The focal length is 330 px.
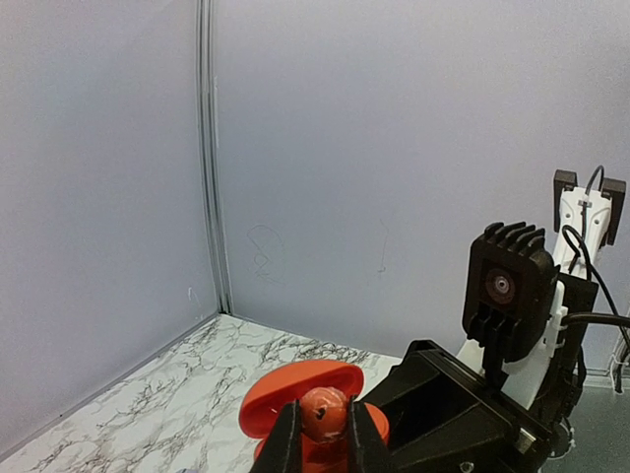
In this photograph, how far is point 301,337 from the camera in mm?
763

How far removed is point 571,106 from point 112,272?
37.37 inches

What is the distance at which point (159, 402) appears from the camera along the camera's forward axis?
536 mm

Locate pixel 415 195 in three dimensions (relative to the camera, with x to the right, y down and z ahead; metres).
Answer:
(0.186, -0.093, 0.629)

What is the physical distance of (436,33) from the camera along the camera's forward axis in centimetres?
51.6

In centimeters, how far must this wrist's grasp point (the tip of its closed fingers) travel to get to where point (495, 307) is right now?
8.1

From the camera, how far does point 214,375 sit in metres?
0.626

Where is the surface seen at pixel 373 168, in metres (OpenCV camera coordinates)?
(0.105, -0.149, 0.652)

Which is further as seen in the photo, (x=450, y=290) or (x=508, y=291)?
(x=450, y=290)

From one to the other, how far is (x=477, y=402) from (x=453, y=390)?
0.015 m

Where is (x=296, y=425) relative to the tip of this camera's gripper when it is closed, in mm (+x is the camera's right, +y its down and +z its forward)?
(-7, -5, -14)

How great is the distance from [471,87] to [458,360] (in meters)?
0.537

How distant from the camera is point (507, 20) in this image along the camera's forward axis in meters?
0.449

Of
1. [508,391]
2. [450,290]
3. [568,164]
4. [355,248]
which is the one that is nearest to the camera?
[508,391]

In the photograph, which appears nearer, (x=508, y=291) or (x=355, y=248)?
(x=508, y=291)

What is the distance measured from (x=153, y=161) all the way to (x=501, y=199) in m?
0.730

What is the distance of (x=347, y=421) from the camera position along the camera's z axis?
0.083 meters

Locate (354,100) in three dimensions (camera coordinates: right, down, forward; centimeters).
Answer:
(6.8, -28.7, 62.4)

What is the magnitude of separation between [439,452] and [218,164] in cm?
82.8

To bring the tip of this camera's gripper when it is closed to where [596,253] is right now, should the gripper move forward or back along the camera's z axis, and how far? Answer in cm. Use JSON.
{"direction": "forward", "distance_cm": 17.4}

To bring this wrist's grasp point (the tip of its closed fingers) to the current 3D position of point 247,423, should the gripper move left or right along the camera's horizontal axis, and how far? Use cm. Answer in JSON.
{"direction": "left", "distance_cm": 2.6}

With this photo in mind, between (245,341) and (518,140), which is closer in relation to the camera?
(518,140)

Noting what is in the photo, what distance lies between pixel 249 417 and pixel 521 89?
638 millimetres

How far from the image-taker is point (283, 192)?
757 millimetres

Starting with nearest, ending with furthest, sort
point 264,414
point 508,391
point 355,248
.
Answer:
point 264,414 < point 508,391 < point 355,248

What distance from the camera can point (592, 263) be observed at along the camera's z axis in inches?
10.30

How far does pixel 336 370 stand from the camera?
110mm
